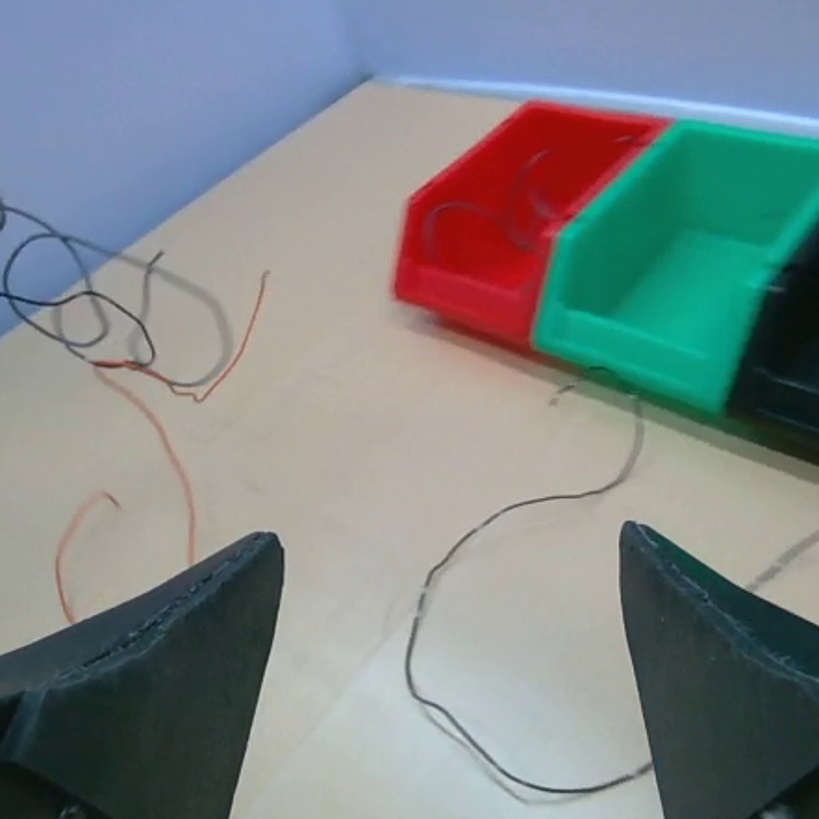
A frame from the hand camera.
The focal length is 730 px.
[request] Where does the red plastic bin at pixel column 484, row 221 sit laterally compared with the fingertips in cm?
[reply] right by 1.5
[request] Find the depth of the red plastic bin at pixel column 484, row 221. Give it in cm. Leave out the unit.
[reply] 53.1
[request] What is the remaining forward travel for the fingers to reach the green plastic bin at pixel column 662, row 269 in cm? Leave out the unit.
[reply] 33.2
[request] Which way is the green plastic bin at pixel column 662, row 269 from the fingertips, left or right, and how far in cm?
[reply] right by 13.5
